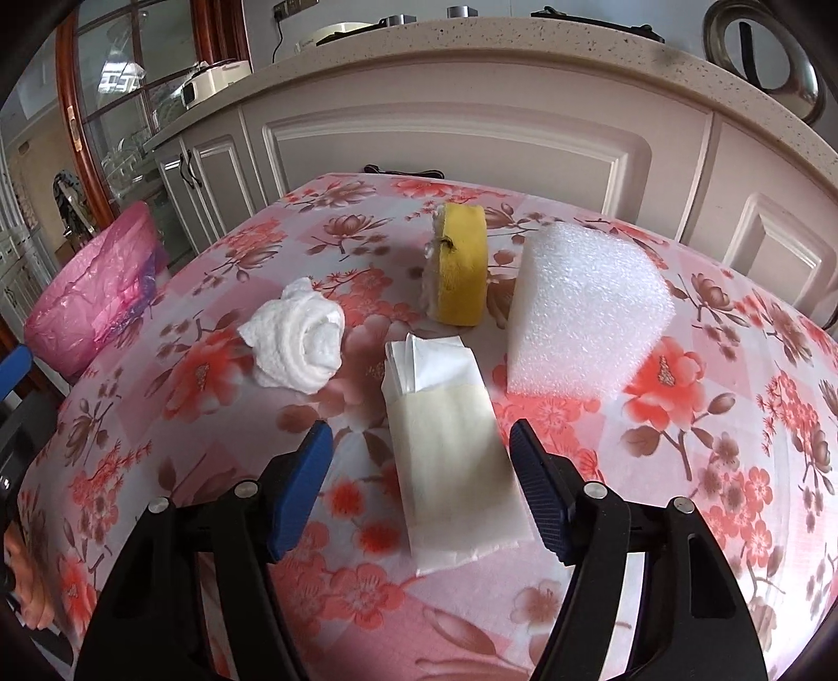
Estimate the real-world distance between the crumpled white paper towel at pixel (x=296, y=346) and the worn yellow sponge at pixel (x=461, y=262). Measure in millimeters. about 85 mm
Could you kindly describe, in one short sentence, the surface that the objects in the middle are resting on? They are resting on a pink and white cloth or cover with a red floral pattern.
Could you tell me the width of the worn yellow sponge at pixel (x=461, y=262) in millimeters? about 31 mm
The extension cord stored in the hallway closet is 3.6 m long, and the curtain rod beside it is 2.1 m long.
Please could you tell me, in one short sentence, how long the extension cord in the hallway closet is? The extension cord is 3.6 m long.
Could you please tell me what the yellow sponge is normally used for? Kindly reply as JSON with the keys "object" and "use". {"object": "yellow sponge", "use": "scrubbing and cleaning"}
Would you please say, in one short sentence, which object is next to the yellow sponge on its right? A white foam block is next to the yellow sponge on its right.
